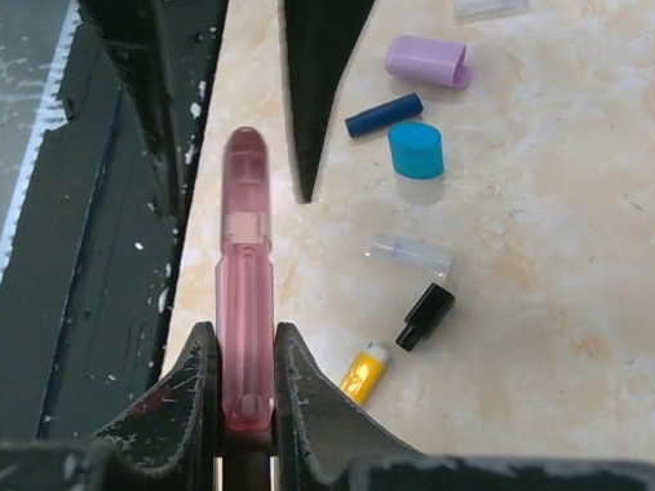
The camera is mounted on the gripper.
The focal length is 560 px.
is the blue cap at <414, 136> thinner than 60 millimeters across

Yes

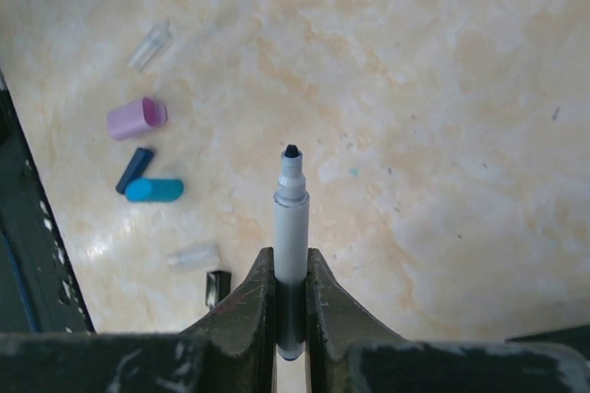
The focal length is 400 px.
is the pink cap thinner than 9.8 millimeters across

No

